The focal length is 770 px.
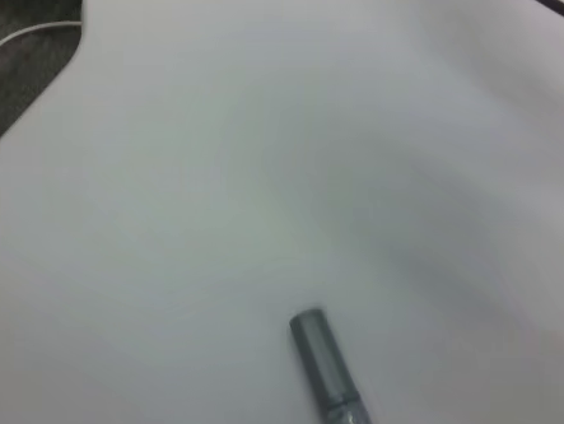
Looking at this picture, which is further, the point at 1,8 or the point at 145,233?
the point at 1,8

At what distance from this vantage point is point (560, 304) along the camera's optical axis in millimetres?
304

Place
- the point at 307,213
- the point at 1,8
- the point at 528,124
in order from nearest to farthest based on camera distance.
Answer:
the point at 307,213 → the point at 528,124 → the point at 1,8

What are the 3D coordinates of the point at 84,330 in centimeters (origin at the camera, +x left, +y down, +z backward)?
(6.4, 3.8, -24.7)

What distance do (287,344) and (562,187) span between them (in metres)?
0.15

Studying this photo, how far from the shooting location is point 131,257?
0.865 ft

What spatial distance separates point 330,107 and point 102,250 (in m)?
0.12

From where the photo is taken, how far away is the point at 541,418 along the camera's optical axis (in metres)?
0.28

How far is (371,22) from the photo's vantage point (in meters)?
0.35

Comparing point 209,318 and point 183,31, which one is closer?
point 209,318

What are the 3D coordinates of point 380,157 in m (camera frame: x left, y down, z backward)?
(-0.040, -0.022, -0.316)

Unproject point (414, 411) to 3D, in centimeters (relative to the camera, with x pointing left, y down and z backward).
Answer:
(-4.5, 6.8, -26.4)

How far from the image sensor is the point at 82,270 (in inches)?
10.10

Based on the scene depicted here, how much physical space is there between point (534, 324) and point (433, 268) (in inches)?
1.69

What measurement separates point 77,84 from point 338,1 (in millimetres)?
128

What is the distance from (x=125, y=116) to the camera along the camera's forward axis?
0.29 metres

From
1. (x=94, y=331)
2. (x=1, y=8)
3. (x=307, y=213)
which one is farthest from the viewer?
(x=1, y=8)

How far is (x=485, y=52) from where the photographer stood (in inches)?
14.29

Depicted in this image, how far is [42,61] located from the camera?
1204 mm

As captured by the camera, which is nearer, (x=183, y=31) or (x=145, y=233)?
(x=145, y=233)

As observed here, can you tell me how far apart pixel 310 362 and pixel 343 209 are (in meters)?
0.07

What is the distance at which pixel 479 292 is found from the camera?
0.971 feet

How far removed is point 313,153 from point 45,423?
0.14m
